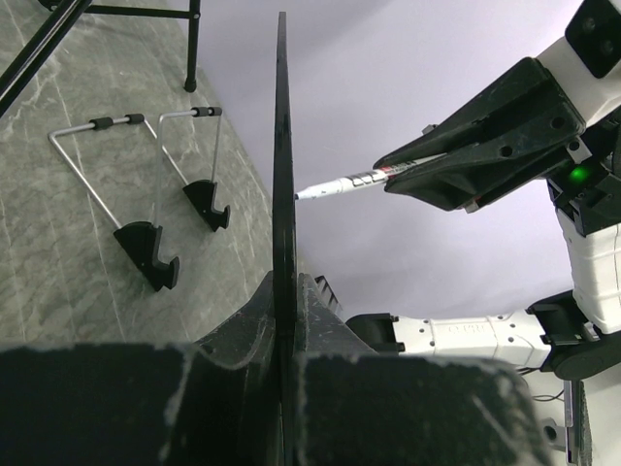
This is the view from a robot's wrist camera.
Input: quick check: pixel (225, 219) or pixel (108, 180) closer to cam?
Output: pixel (108, 180)
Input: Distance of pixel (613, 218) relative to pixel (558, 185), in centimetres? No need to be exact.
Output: 5 cm
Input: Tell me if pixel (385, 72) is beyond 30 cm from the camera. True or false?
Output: true
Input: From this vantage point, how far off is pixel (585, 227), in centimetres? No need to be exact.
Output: 35 cm
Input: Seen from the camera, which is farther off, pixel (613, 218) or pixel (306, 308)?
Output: pixel (613, 218)
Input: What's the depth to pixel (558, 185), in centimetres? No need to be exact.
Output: 35 cm
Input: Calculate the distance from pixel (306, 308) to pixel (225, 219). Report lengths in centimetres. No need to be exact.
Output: 42 cm
